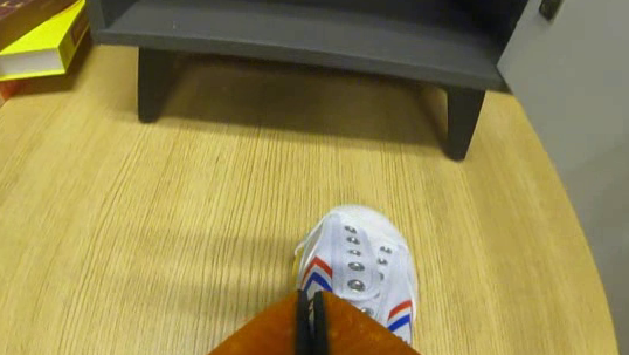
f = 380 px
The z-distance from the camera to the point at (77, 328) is 0.20 m.
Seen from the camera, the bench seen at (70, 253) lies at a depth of 0.24 m.
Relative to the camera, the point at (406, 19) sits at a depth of 0.31 m.
